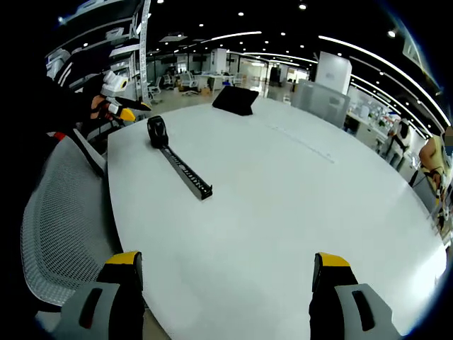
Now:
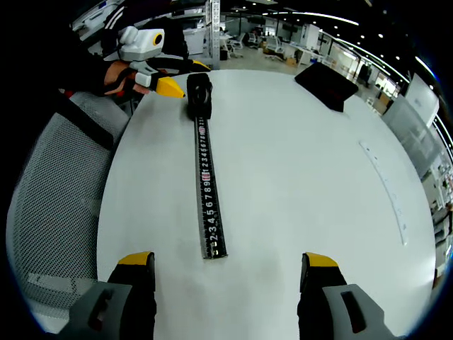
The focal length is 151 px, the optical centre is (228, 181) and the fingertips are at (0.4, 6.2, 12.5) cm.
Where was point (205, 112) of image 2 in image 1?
[164, 141]
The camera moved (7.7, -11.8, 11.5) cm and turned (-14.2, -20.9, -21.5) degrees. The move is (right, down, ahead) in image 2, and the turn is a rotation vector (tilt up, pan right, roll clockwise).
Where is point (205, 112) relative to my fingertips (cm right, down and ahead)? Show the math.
In image 1: (164, 141)
Lens distortion: too large to triangulate
Depth: about 26.1 cm
Right of the camera: about -4.3 cm
Down from the camera: about -13.0 cm
From the fingertips = (right, down, depth) - fingertips = (-4.3, -13.0, 26.1) - (0.4, 6.2, 12.5) = (-4.7, -19.2, 13.6) cm
If I closed now, would that point be between the fingertips? no
